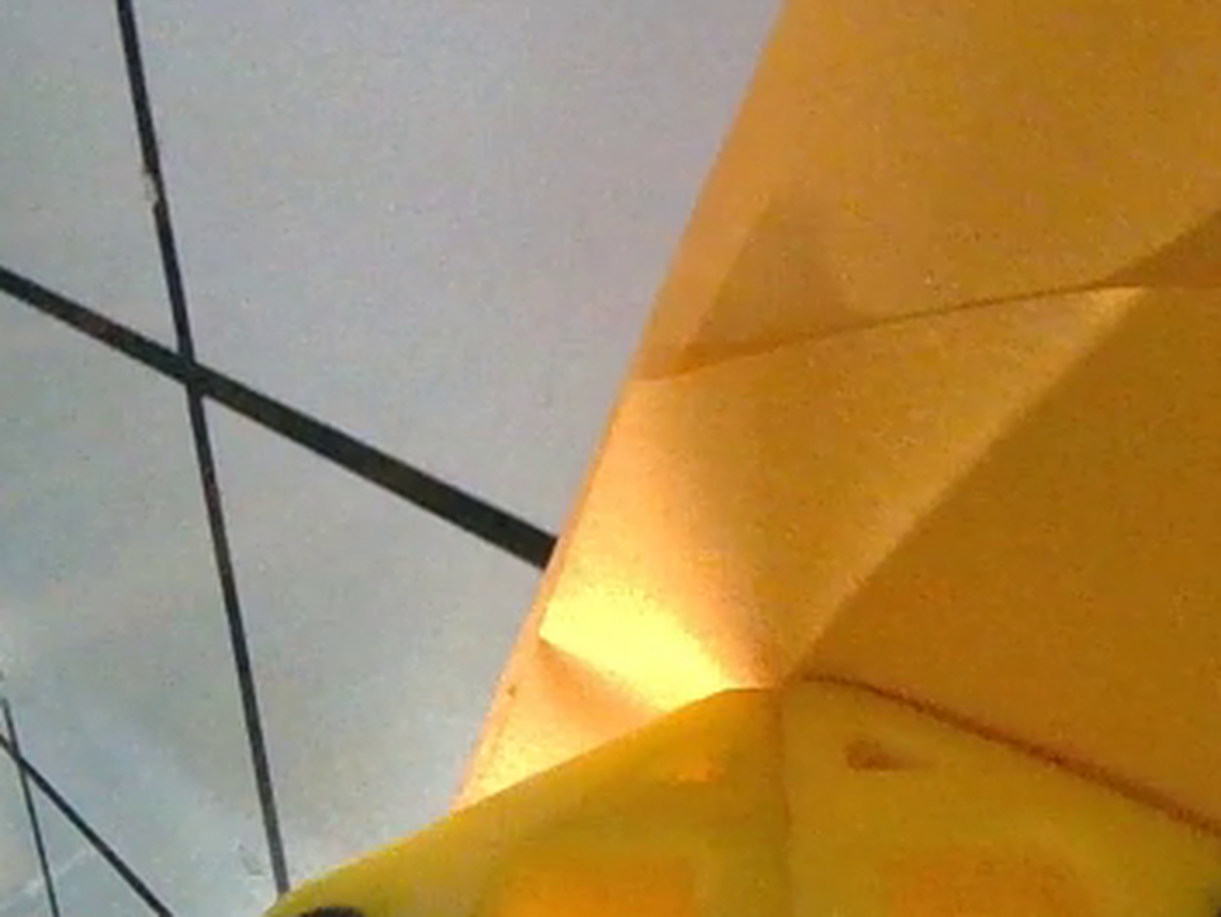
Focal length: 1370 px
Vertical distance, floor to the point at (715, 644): 0.0 cm
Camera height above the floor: 6.0 cm
